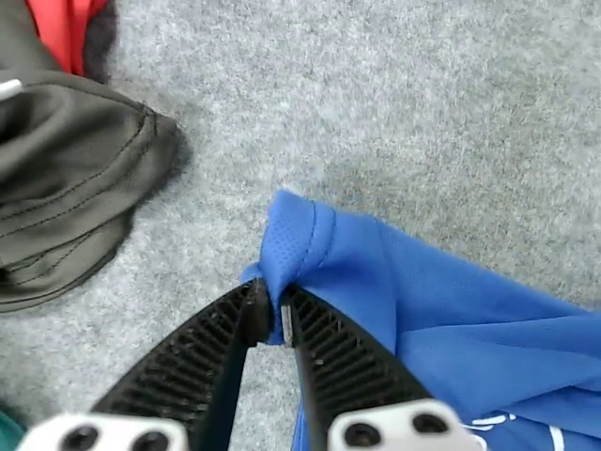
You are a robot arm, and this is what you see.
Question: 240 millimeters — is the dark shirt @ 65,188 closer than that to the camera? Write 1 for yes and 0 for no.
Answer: 1

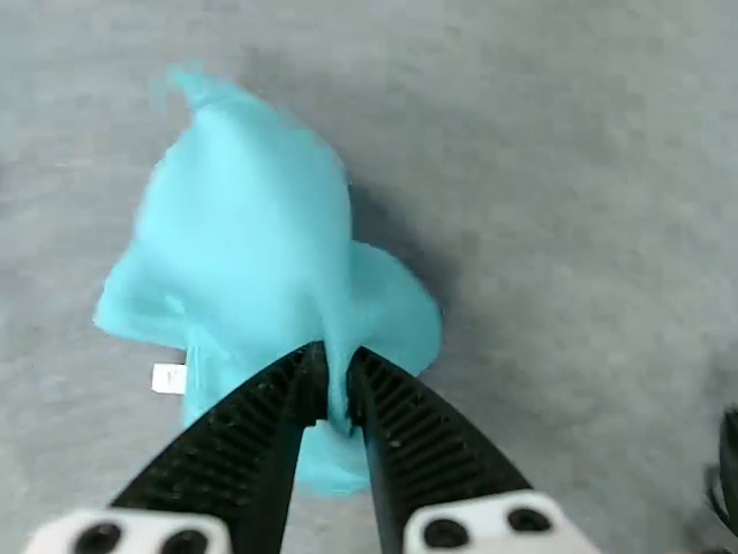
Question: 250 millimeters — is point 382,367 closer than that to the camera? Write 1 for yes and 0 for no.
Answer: 1

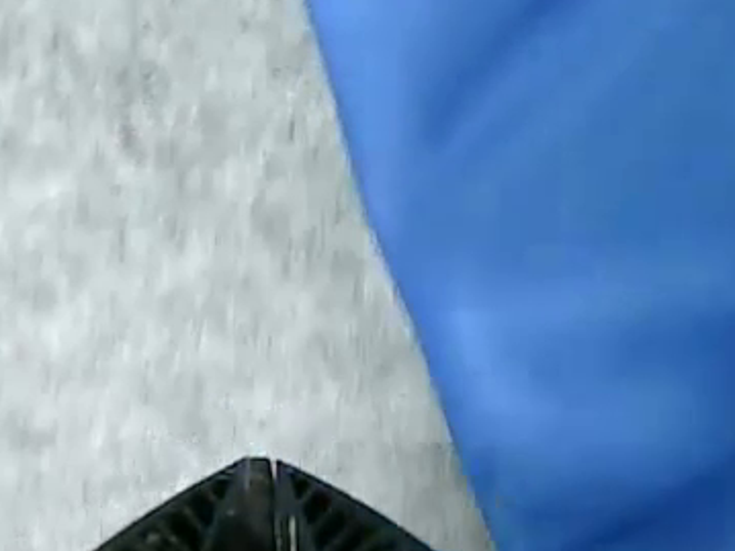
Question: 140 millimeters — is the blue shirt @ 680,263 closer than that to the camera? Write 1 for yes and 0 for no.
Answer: 0

